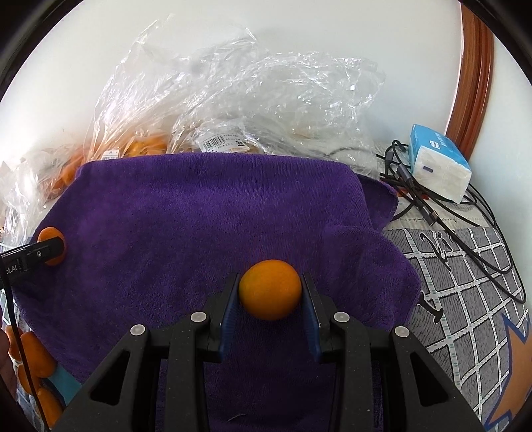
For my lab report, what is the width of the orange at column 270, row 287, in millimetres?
Approx. 33 millimetres.

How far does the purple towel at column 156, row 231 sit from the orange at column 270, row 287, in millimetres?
Approx. 119 millimetres.

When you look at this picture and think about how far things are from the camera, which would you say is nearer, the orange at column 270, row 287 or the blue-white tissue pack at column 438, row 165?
The orange.

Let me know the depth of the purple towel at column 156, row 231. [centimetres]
Approx. 15.9 centimetres.

